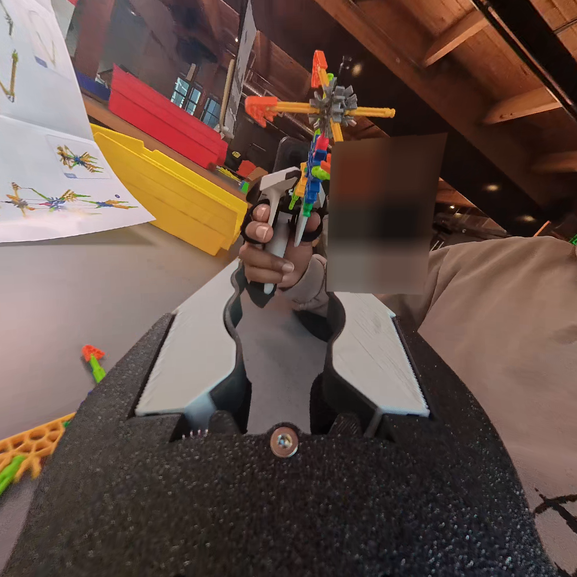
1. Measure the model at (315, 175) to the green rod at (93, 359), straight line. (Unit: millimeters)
about 201 millimeters
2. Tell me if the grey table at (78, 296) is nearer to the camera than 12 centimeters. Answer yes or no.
no
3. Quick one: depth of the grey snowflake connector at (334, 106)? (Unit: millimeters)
about 111 millimeters
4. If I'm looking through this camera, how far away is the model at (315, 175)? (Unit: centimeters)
about 13.8 centimeters
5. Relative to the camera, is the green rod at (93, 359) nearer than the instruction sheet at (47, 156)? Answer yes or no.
yes
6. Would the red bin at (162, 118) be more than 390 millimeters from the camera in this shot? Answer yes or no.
yes
